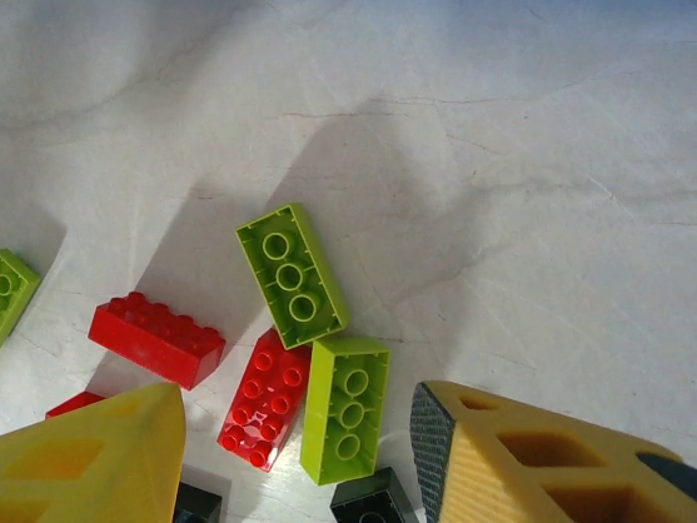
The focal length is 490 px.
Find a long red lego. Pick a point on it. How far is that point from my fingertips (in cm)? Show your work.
Where the fingertips would meet: pixel (298, 409), depth ≈ 9.3 cm
Long red lego: pixel (273, 388), depth ≈ 24.3 cm
Ahead = object depth - fingertip depth = 24.3 - 9.3 = 15.0 cm
Right of the fingertips ≈ -1.0 cm
Down from the fingertips ≈ 4.6 cm
Straight-line distance = sqrt(ahead^2 + right^2 + down^2) = sqrt(15.0^2 + (-1.0)^2 + 4.6^2) = 15.7 cm
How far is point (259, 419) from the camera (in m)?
0.24
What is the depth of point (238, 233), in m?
0.24
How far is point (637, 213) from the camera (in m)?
0.21
